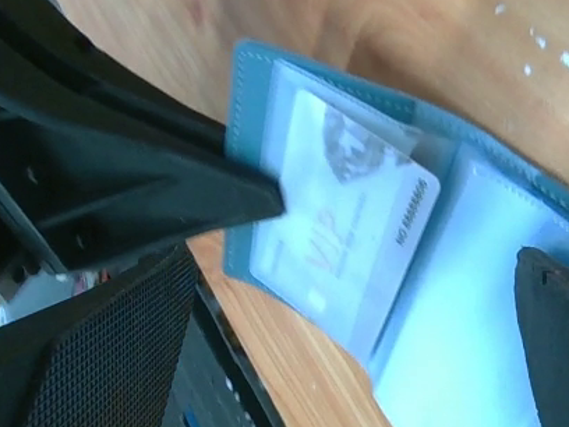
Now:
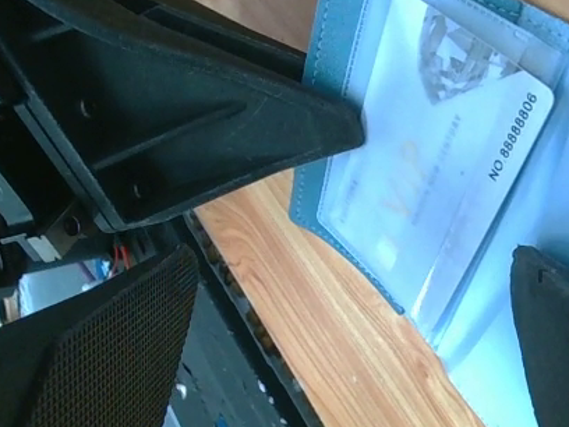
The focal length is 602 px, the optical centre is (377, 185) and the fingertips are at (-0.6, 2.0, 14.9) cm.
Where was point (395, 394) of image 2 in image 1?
[349, 402]
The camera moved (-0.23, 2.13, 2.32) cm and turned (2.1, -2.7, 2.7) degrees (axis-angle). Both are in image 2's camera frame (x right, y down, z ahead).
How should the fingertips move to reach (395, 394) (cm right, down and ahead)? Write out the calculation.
Same point in image 1: (349, 402)
Lens distortion: small
With the camera's turn undone = (349, 402) rotated by (-2.1, 2.7, -2.7) degrees = (388, 428)
Disparity in y = 428 - 394 = 34 px
Pixels from centre = 428 - 185 = 243 px
Depth = (focal length * move down - pixels from centre * move ahead) / disparity = (602 * 2.13 - 243 * 2.32) / 34 = (1282.26 - 563.76) / 34 = 718.5 / 34 = 21.1 cm
Right of the camera = (x - centre x) * depth / focal length = (395 - 377) * 21.1 / 602 = 0.6 cm
Down from the camera = (y - centre y) * depth / focal length = (394 - 185) * 21.1 / 602 = 7.3 cm
Offset = (right, down, depth) - fingertips = (0.6, 7.3, 21.1) - (-0.6, 2.0, 14.9) = (1.2, 5.3, 6.2) cm
Between the fingers? no
